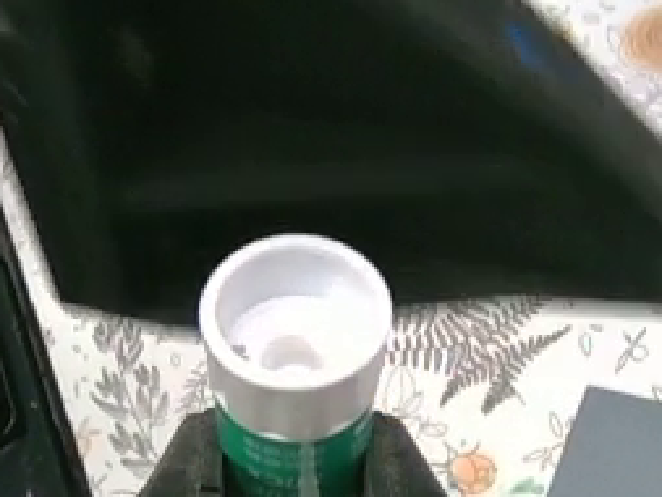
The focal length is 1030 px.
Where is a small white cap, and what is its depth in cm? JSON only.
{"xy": [296, 307], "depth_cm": 11.1}
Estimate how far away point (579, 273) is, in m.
0.130
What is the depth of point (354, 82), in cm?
11.4
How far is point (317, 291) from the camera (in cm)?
11.1
